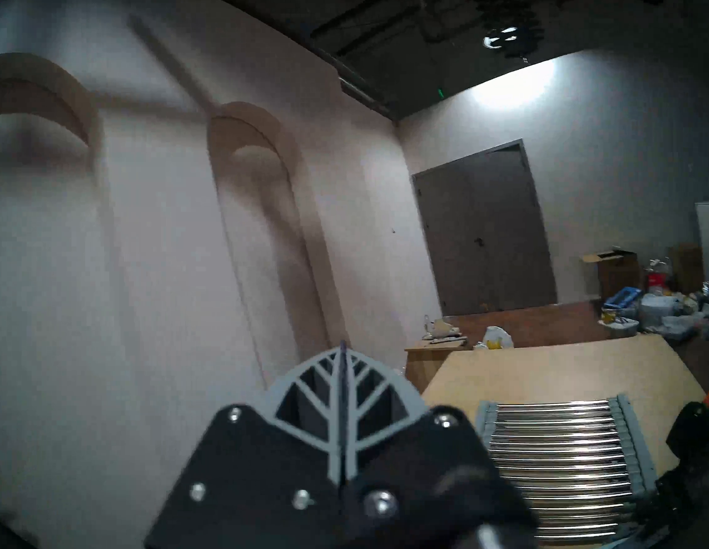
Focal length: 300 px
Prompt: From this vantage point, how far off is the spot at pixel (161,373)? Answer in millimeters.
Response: about 1079 millimeters

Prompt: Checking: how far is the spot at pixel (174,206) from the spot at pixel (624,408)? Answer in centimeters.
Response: about 153.7 centimeters

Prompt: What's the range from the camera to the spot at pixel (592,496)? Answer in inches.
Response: about 10.3 inches

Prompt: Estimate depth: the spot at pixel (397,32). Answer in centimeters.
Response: about 418.1 centimeters

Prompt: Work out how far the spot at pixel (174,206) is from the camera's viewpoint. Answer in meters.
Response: about 1.241 meters

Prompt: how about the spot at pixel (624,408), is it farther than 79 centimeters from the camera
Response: no

